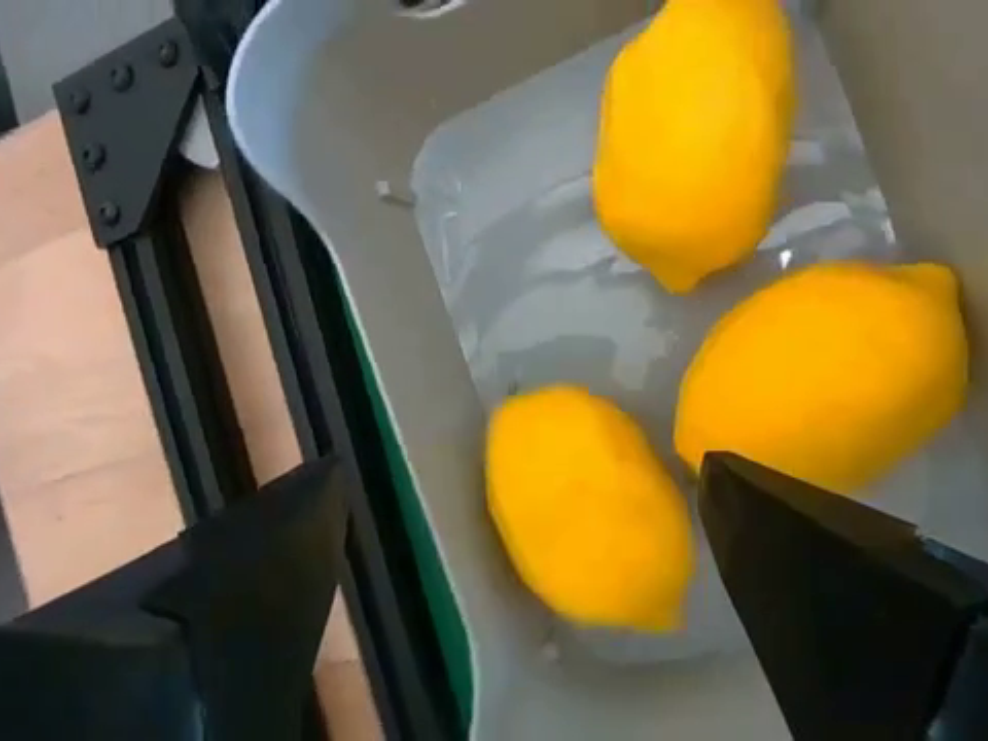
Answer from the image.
lateral correction for the yellow lemon at (587,505): right
the yellow lemon at (587,505) forward separation from fingertips along the approach axis: 43mm
